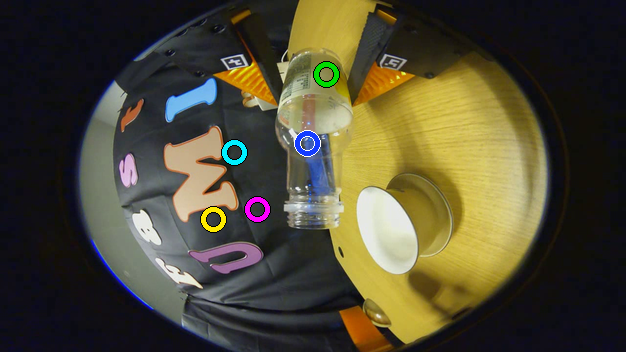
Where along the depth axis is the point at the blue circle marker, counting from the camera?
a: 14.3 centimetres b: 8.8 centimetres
b

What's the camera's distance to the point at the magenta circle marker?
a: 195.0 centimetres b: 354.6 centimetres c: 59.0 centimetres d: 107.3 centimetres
c

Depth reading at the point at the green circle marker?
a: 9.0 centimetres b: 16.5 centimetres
a

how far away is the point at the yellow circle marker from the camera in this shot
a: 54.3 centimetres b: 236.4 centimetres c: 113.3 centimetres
a

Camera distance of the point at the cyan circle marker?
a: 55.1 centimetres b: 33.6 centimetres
a

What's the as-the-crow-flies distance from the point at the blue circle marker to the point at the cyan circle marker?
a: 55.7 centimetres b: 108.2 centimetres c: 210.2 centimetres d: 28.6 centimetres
a

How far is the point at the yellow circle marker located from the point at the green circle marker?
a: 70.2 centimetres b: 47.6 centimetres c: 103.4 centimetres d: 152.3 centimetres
a

